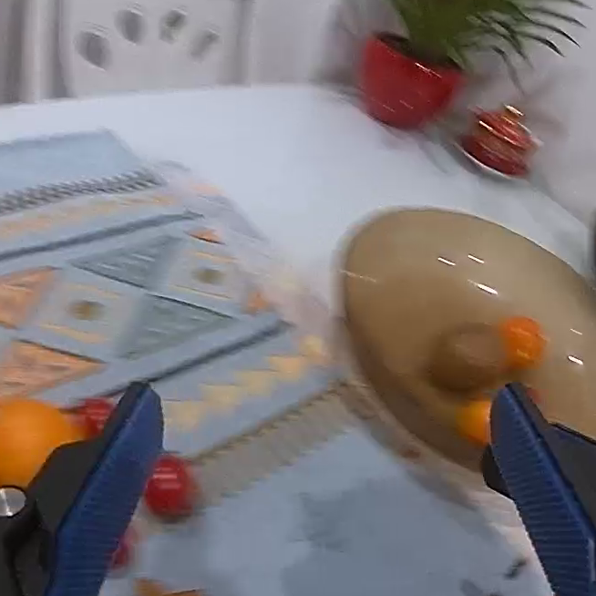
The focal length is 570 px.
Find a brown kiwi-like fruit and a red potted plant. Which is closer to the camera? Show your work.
Brown kiwi-like fruit: at (471, 359), depth ≈ 39.9 cm
Red potted plant: at (461, 1), depth ≈ 68.5 cm
Comparison: 39.9 < 68.5
Closer to the camera: brown kiwi-like fruit
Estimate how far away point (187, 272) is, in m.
0.412
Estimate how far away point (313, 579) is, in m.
0.260
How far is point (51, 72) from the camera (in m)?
0.638
